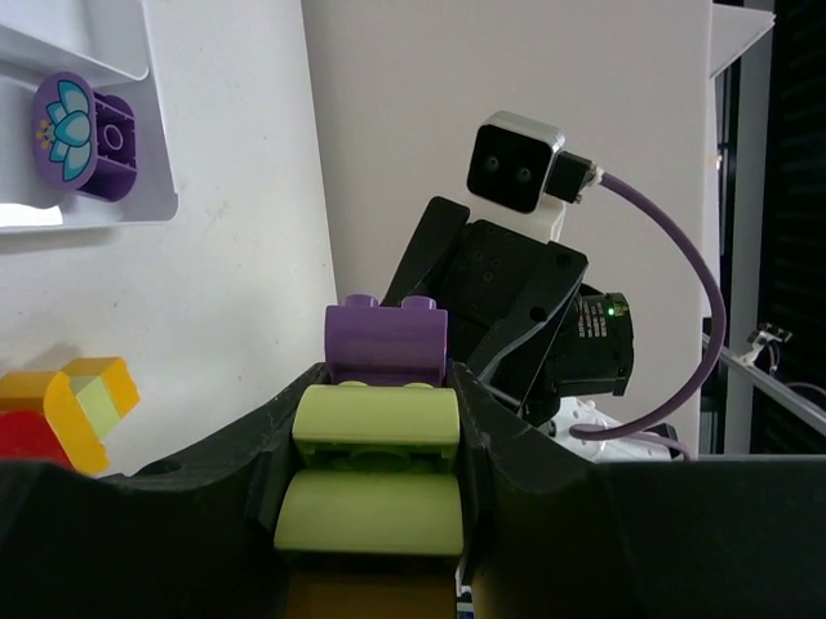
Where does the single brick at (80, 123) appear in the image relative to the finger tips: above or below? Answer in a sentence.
In the image, the single brick at (80, 123) is above the finger tips.
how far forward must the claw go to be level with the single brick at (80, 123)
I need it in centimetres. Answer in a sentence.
Along the gripper's pointing direction, the single brick at (80, 123) lies ahead of the fingertips by 16.3 cm.
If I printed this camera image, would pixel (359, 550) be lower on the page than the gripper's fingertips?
Yes.
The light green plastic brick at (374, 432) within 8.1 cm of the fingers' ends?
yes
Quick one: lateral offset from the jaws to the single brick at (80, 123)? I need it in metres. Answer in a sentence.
Laterally, the single brick at (80, 123) lies away from the gripper tips by 0.170 m left.
